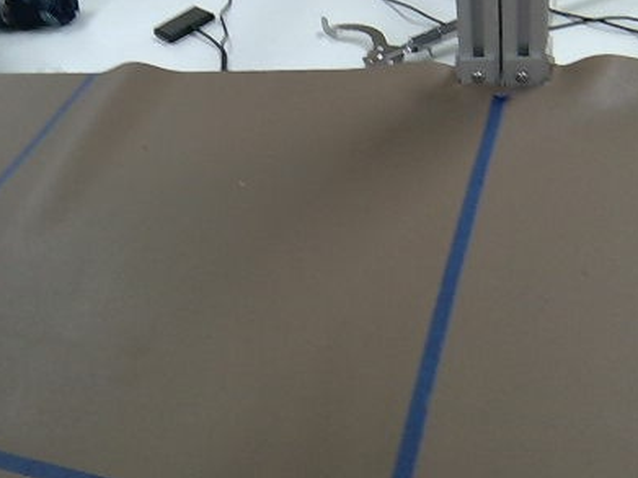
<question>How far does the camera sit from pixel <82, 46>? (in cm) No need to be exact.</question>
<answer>Close to 101cm.</answer>
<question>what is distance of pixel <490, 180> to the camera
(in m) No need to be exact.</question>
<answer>Pixel <490, 180> sits about 0.51m away.</answer>
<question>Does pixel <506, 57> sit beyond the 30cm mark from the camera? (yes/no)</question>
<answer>yes</answer>
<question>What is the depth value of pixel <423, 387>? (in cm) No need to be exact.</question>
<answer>Depth: 41cm.</answer>
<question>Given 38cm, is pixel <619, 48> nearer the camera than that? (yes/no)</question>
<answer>no</answer>
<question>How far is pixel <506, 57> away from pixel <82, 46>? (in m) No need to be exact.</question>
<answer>Approximately 0.66m.</answer>
